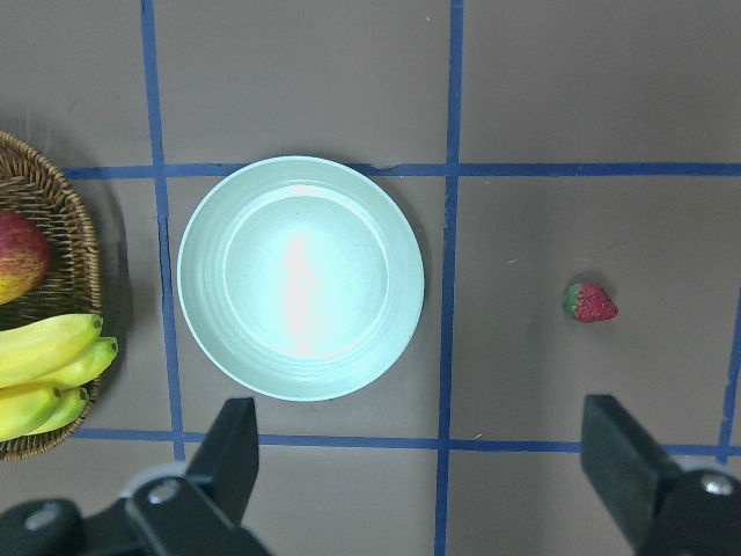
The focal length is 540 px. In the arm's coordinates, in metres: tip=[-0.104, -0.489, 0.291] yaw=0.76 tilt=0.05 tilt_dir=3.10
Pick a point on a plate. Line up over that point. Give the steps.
Plate: pixel (302, 272)
Spot straight below the gripper: (414, 267)
Offset right in the picture ~ -0.091 m
Offset up in the picture ~ -0.004 m
Picture right, in the arm's axes = (cos(yaw), sin(yaw)) = (cos(0.76), sin(0.76)) = (0.725, 0.689)
Picture up, in the arm's axes = (-sin(yaw), cos(yaw)) = (-0.689, 0.725)
Move = offset right * picture right + offset up * picture up = -0.091 * (0.725, 0.689) + (-0.004) * (-0.689, 0.725) = (-0.063, -0.066) m
Target = tip + move = (-0.104, -0.489) + (-0.063, -0.066) = (-0.167, -0.555) m
Length of the move = sqrt((-0.063)**2 + (-0.066)**2) = 0.091 m
Lined up to begin with (within 0.02 m)? 0.091 >= 0.02, so no
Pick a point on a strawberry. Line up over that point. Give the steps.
Strawberry: pixel (587, 304)
Spot straight below the gripper: (414, 267)
Offset right in the picture ~ 0.132 m
Offset up in the picture ~ -0.028 m
Picture right, in the arm's axes = (cos(yaw), sin(yaw)) = (cos(0.76), sin(0.76)) = (0.725, 0.689)
Picture up, in the arm's axes = (-sin(yaw), cos(yaw)) = (-0.689, 0.725)
Move = offset right * picture right + offset up * picture up = 0.132 * (0.725, 0.689) + (-0.028) * (-0.689, 0.725) = (0.115, 0.071) m
Target = tip + move = (-0.104, -0.489) + (0.115, 0.071) = (0.011, -0.418) m
Length of the move = sqrt(0.115**2 + 0.071**2) = 0.135 m
Lined up to begin with (within 0.02 m)? 0.135 >= 0.02, so no
